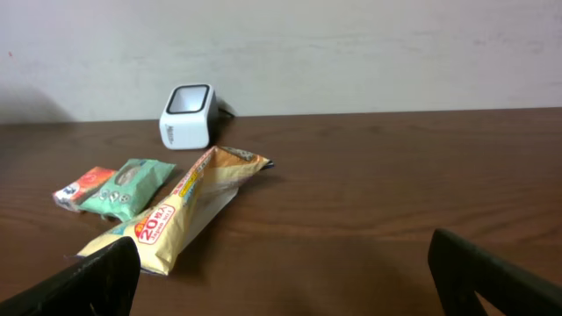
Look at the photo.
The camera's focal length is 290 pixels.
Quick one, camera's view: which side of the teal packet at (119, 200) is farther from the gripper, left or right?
left
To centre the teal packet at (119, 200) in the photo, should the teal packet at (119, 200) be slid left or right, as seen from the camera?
right
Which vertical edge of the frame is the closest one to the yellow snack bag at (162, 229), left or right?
left
